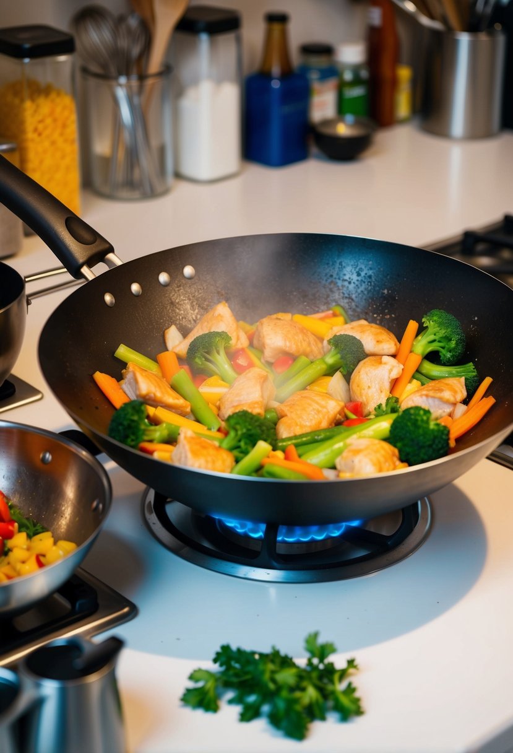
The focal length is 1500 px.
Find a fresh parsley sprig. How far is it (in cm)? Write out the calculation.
Pixel: (278, 686)
Edges: (189, 679), (356, 690)
Size in pixels = sqrt((356 - 189)^2 + (690 - 679)^2) = 167 px
Actual size ≈ 11.4 cm
Depth = focal length * actual size / size in pixels = 1500 * 11.4 / 167 = 102.4 cm
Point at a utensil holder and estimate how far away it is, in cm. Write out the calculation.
Pixel: (129, 133)
Edges: (125, 76), (133, 198)
Size in pixels = sqrt((133 - 125)^2 + (198 - 76)^2) = 122 px
Actual size ≈ 13.3 cm
Depth = focal length * actual size / size in pixels = 1500 * 13.3 / 122 = 163.5 cm
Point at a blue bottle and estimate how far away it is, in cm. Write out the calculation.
Pixel: (276, 103)
Edges: (276, 166), (278, 13)
Size in pixels = sqrt((278 - 276)^2 + (166 - 13)^2) = 153 px
Actual size ≈ 17.9 cm
Depth = focal length * actual size / size in pixels = 1500 * 17.9 / 153 = 175.5 cm
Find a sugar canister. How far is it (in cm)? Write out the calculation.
Pixel: (206, 93)
Edges: (206, 5), (206, 180)
Size in pixels = 180 - 5 = 175 px
Actual size ≈ 19.5 cm
Depth = focal length * actual size / size in pixels = 1500 * 19.5 / 175 = 167.1 cm
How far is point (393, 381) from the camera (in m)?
1.211
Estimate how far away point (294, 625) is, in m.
1.075
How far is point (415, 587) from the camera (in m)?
1.105
